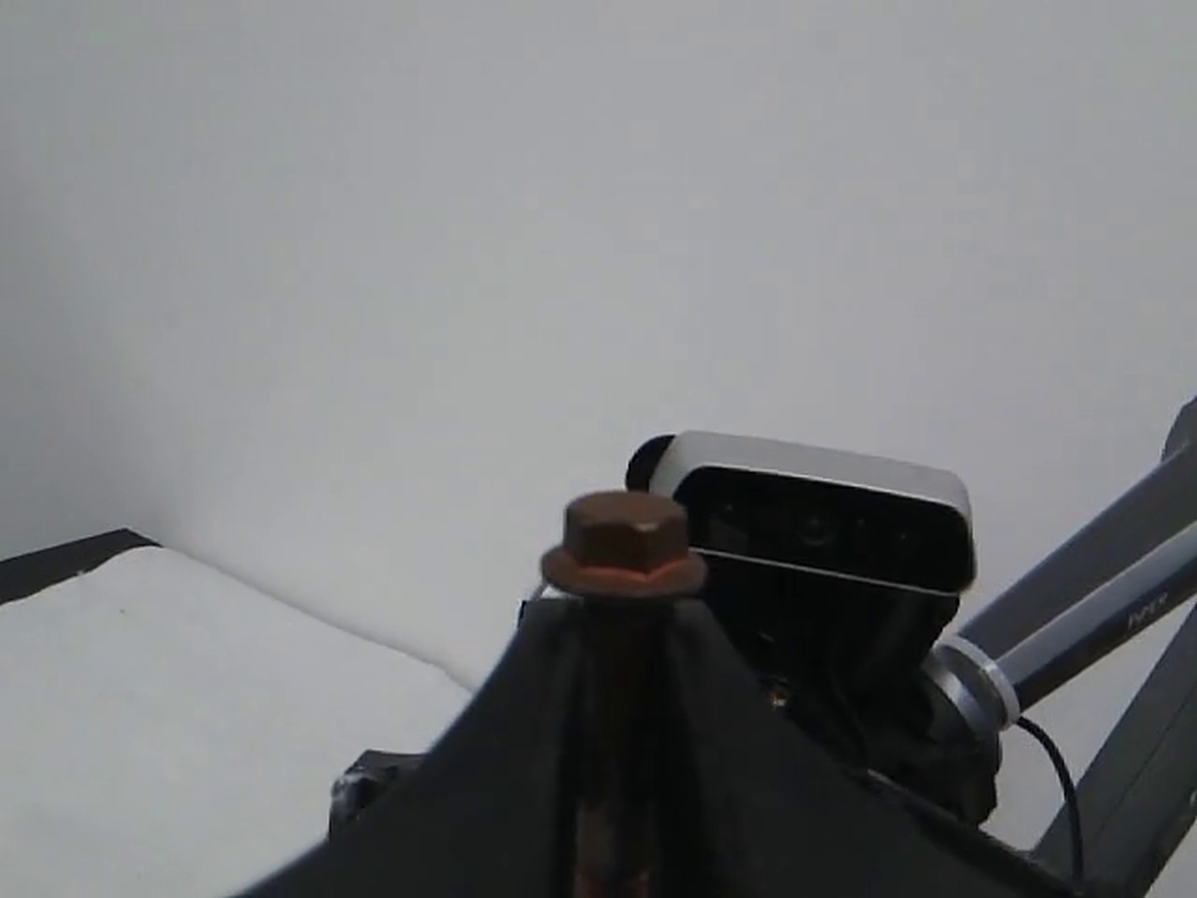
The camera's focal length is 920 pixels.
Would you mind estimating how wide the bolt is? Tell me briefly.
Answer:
About 16 millimetres, judging by the image.
